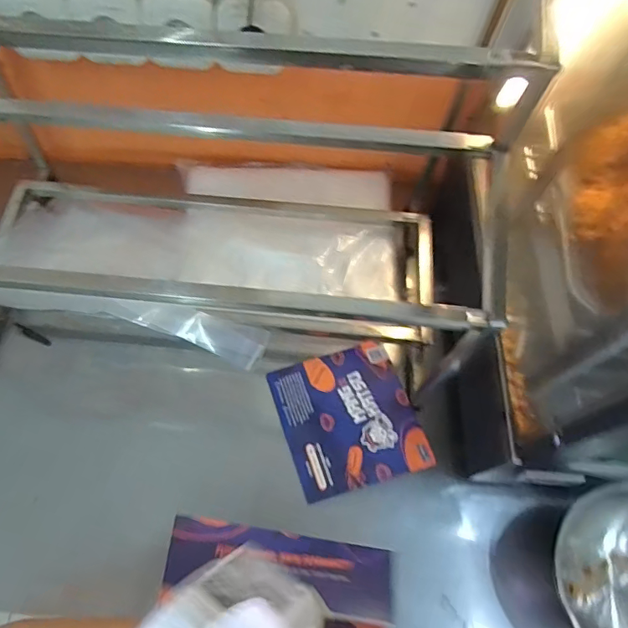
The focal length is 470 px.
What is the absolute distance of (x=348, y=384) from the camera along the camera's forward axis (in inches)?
24.24

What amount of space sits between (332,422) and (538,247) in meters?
0.298

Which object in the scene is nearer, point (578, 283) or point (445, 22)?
point (578, 283)

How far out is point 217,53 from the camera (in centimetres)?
58.4

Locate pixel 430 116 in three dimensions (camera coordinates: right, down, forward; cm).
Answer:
(14.5, -25.4, 68.4)

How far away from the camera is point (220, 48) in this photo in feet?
1.906

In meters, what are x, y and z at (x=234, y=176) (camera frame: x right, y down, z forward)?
(-0.132, -0.208, 0.751)

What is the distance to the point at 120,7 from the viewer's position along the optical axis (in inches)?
20.48

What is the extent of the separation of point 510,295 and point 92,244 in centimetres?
56.0

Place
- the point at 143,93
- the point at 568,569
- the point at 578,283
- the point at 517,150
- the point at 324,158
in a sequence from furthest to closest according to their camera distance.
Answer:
1. the point at 324,158
2. the point at 143,93
3. the point at 517,150
4. the point at 568,569
5. the point at 578,283

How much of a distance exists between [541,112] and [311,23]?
11.02 inches

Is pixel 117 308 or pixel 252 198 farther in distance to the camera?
pixel 252 198

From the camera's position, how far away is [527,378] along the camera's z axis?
513 millimetres

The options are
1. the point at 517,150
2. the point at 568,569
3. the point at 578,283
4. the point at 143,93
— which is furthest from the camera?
the point at 143,93

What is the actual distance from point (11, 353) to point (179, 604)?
19.34 inches

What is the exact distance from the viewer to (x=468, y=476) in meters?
0.575

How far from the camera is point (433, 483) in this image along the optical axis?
23.07 inches

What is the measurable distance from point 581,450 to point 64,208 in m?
0.718

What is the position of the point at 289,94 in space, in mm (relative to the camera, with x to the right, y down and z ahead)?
(-43, -301, 697)

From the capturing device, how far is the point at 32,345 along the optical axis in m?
0.597

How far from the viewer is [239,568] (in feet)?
0.950

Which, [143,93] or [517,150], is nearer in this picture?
[517,150]

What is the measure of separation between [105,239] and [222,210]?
0.180m
